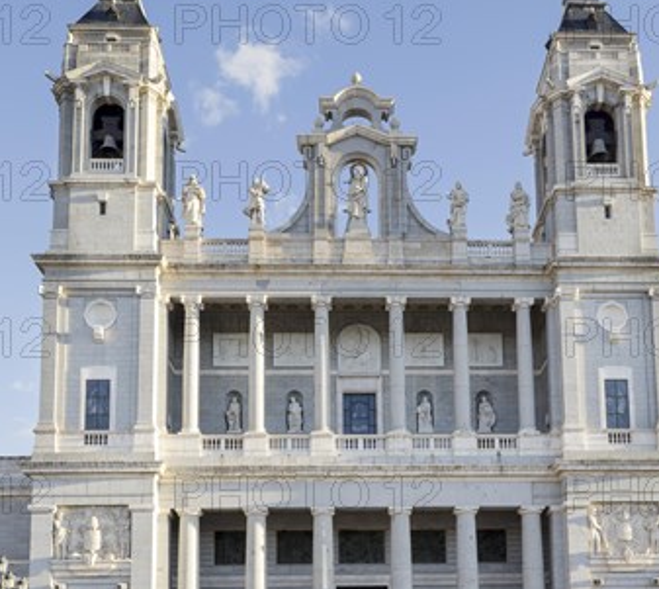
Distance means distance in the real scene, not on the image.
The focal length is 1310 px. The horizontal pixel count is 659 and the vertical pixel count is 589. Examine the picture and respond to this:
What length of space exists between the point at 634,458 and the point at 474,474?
20.8 feet

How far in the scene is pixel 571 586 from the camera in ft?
164

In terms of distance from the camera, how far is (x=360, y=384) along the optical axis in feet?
185

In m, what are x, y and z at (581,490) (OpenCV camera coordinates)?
(9.95, 7.71, 51.04)

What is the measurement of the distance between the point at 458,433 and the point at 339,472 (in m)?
5.13

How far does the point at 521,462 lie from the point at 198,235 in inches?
641

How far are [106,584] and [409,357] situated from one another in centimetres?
1627

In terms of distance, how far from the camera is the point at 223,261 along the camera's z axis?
54.5 metres

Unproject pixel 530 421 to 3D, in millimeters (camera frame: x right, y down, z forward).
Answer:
(8260, 5208, 53269)

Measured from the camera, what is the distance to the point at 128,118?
5538 cm

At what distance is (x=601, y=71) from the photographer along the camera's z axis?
56300 millimetres

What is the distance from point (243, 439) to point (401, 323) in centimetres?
824

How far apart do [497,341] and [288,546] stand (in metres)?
12.8

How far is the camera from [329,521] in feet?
169

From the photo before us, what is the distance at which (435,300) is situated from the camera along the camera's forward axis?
54.5 m

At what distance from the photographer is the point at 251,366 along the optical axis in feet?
176

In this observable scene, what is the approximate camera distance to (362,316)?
57051 millimetres

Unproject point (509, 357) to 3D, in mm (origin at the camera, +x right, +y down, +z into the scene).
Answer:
(7904, 2748, 57240)
